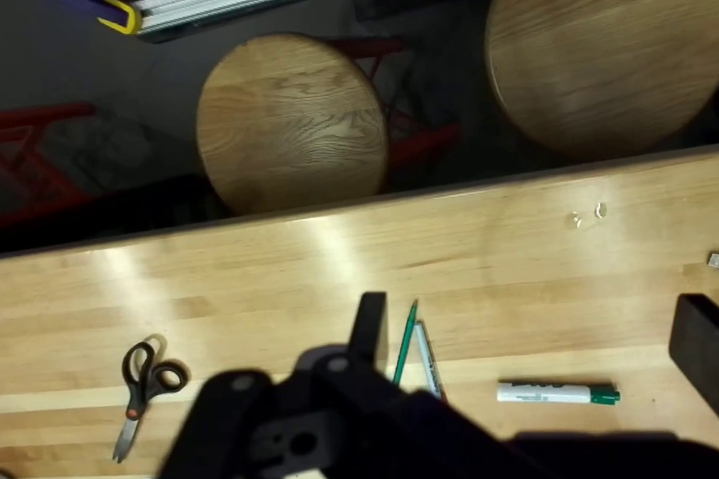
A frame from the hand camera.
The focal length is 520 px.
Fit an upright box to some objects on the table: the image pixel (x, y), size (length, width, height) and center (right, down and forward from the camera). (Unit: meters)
white pen: [604, 394]; [0.117, 0.016, 0.018]; [0.196, 0.152, 0.497] m

